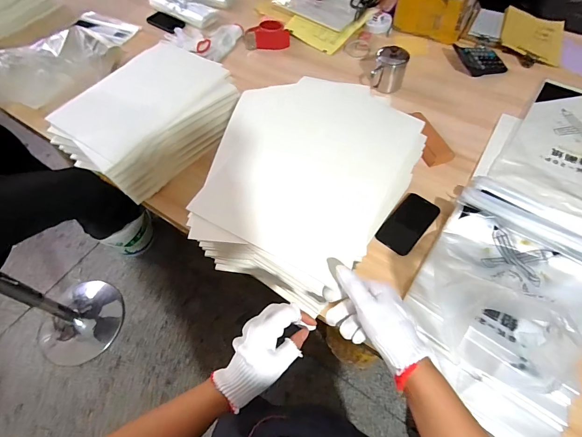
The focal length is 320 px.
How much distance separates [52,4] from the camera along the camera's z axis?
52.75 inches

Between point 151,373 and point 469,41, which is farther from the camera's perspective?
point 151,373

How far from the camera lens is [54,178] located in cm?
101.3

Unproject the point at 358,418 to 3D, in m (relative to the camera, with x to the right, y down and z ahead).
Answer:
(0.264, 0.785, 1.272)

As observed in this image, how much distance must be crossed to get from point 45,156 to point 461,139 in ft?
7.862

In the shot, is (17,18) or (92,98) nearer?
(92,98)

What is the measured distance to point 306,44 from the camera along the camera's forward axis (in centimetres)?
109.1

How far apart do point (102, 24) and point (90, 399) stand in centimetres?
149.6

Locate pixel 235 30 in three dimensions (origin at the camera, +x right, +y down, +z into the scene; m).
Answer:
(-0.197, -0.661, 1.137)

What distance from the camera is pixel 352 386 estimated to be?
4.310 ft

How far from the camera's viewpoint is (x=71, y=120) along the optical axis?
2.535 feet

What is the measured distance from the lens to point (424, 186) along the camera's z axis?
0.780 m

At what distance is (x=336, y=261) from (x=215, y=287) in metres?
1.347

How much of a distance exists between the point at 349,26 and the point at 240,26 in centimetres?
37.8

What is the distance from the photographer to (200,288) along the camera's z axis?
163.3cm

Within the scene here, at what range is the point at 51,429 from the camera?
1289 mm

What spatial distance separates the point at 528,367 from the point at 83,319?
5.168 feet

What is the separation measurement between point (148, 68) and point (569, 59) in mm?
1393

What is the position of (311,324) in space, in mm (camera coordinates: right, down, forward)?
(29, 149, 453)

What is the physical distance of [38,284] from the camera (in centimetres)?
157.6

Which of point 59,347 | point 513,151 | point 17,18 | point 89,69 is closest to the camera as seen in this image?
point 513,151

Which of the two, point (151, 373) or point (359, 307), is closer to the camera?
point (359, 307)

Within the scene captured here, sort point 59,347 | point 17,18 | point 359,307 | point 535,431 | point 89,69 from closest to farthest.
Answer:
1. point 359,307
2. point 535,431
3. point 89,69
4. point 17,18
5. point 59,347
